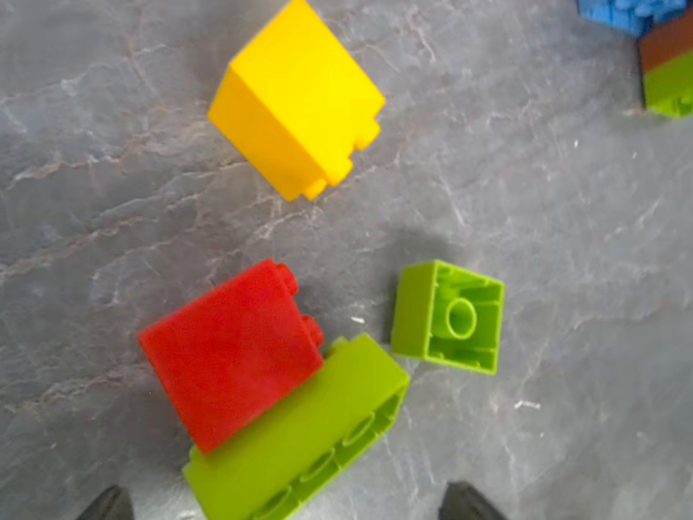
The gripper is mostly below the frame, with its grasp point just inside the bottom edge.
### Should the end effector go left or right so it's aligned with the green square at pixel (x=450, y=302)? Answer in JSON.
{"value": "right"}

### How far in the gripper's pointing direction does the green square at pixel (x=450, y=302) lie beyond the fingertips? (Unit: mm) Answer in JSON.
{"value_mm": 64}

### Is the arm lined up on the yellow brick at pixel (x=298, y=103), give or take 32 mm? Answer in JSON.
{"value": false}

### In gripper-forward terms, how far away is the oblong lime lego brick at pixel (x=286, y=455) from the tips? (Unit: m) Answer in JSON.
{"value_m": 0.016}

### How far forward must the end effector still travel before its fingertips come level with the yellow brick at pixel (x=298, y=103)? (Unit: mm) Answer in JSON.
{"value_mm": 65}

